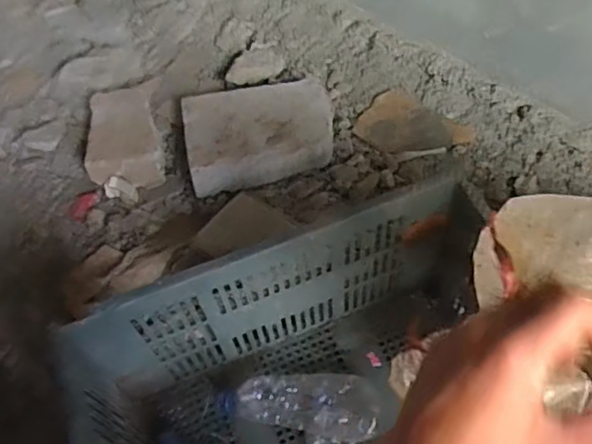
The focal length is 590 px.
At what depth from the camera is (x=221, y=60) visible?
121.5 centimetres

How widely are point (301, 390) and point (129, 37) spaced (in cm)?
85.5

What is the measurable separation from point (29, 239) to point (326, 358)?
529 millimetres

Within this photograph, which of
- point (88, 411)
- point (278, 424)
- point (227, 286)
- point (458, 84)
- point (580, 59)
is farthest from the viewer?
point (458, 84)

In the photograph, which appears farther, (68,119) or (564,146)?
(68,119)

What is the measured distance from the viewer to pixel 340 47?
122.3cm

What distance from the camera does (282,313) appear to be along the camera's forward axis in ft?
2.58

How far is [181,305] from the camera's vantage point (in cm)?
67.0

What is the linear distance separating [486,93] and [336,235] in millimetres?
558

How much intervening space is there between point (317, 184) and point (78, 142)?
44.4 cm

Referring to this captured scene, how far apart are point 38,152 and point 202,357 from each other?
1.745 ft

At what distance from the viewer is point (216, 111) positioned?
41.51 inches

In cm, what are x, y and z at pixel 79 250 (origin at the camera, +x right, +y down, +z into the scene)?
(-35.6, 4.7, 97.3)

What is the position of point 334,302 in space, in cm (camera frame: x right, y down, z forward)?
(5.4, 11.2, 82.3)

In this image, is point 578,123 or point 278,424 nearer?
point 278,424

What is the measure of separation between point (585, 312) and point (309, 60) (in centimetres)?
100.3

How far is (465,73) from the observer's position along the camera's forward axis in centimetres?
108.9

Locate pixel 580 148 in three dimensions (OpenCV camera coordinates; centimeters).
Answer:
(48.9, -12.6, 101.8)

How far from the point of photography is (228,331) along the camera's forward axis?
76.5 centimetres

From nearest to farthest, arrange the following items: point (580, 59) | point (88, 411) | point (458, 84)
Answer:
point (88, 411) < point (580, 59) < point (458, 84)

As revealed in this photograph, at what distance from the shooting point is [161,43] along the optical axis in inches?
48.88

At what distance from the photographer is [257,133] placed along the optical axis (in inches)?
39.79
